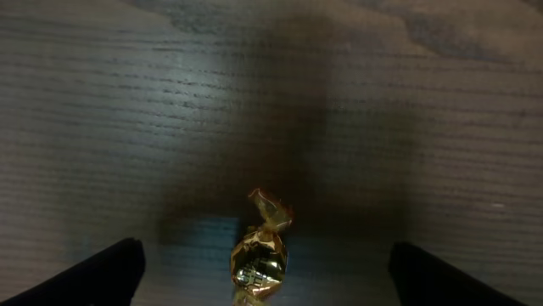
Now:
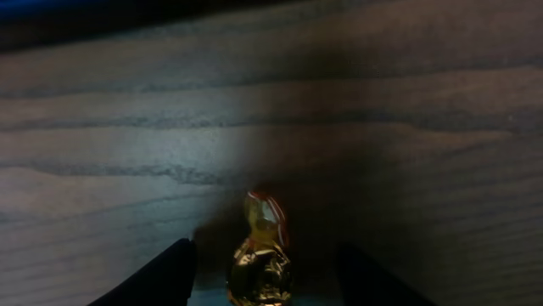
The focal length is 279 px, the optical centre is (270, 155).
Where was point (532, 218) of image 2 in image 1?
out of view
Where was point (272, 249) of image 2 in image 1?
moved
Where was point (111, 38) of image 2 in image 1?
out of view
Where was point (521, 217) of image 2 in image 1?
out of view
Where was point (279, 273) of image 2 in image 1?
moved
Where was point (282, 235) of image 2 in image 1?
moved
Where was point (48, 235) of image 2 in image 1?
[506, 79]
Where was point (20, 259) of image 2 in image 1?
[467, 96]
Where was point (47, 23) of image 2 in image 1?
out of view
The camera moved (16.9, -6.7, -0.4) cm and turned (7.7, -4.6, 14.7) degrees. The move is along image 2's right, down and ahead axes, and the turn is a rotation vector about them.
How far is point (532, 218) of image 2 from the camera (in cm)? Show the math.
Match in image 1: out of view, so can't triangulate
Depth ~ 9.8 cm
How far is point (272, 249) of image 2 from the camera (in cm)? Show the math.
Match in image 1: it moved, so can't triangulate
Depth ~ 8.8 cm
